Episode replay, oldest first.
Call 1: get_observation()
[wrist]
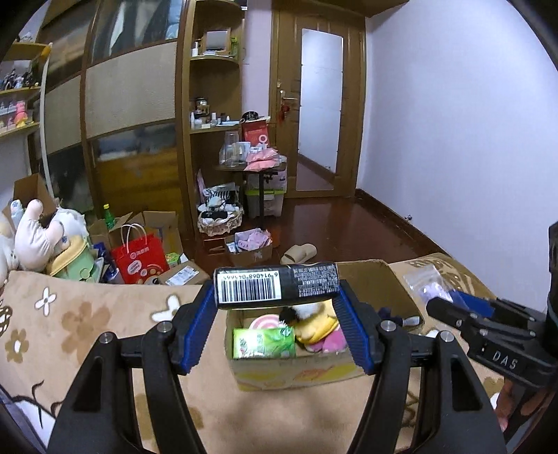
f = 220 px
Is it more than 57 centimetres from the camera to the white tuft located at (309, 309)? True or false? false
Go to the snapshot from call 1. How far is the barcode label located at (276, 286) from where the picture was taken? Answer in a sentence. The distance between the lens and the barcode label located at (276, 286) is 10.0 centimetres.
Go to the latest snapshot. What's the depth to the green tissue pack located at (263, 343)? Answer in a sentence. From where the picture was taken, the green tissue pack located at (263, 343) is about 22.4 centimetres away.
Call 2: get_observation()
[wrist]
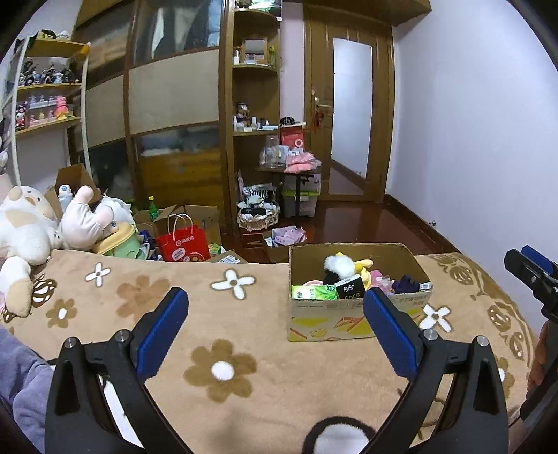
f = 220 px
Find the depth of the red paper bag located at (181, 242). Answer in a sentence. From the lens, the red paper bag located at (181, 242) is about 93.4 centimetres away.
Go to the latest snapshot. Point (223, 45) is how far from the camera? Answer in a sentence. The distance between the lens and point (223, 45) is 90.8 centimetres.
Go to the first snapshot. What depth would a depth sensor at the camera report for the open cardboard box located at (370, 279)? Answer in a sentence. The distance from the camera to the open cardboard box located at (370, 279) is 33.6 centimetres.
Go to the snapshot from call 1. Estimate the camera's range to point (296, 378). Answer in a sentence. Relative to the camera, point (296, 378) sits at a depth of 21.7 centimetres.
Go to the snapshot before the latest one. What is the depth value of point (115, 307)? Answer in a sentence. The distance between the camera and point (115, 307) comes out to 33.0 centimetres.
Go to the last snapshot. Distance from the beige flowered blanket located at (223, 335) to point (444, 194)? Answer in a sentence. The real-world distance between point (444, 194) and the beige flowered blanket located at (223, 335) is approximately 172.7 centimetres.
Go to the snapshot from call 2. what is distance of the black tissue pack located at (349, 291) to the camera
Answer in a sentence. From where the picture was taken, the black tissue pack located at (349, 291) is about 32.9 centimetres away.
